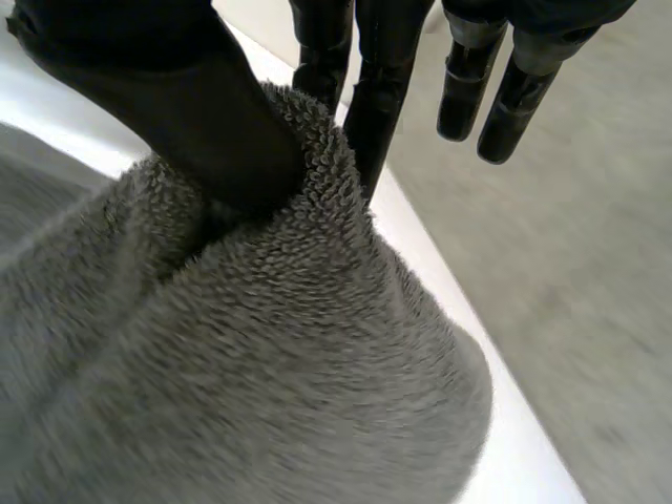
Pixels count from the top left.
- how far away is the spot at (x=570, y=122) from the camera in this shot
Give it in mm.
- 597 millimeters
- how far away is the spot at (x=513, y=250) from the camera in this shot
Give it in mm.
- 642 millimeters
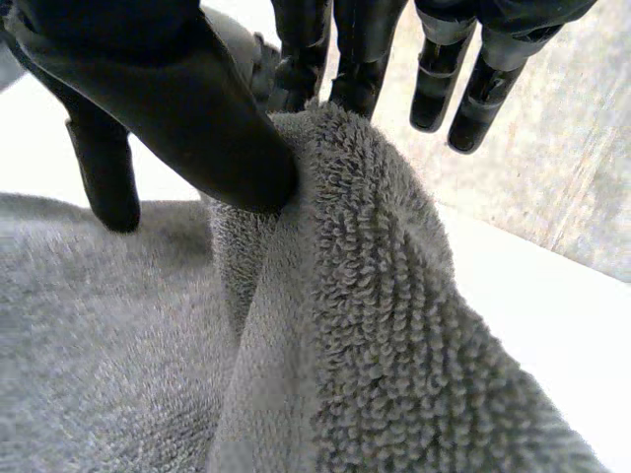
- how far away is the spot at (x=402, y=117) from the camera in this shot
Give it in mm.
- 713 millimeters
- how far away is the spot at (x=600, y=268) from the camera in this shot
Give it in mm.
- 515 millimeters
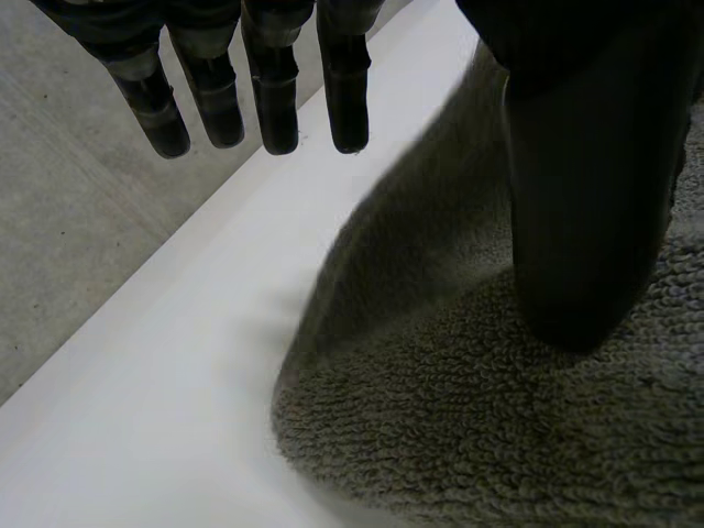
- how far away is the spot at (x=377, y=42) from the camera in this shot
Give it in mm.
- 752 millimeters
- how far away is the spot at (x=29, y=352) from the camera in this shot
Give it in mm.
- 476 millimeters
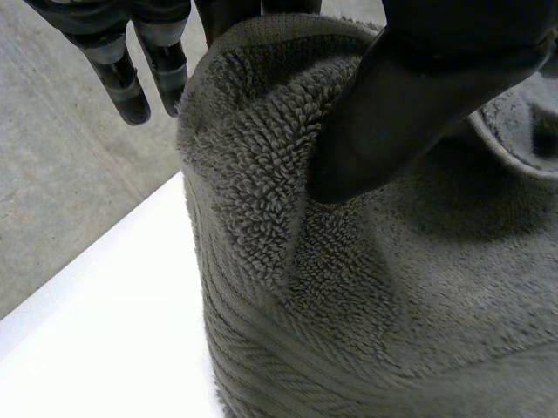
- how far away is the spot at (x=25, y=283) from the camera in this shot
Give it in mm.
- 567 millimeters
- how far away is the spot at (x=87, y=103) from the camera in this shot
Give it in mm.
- 605 millimeters
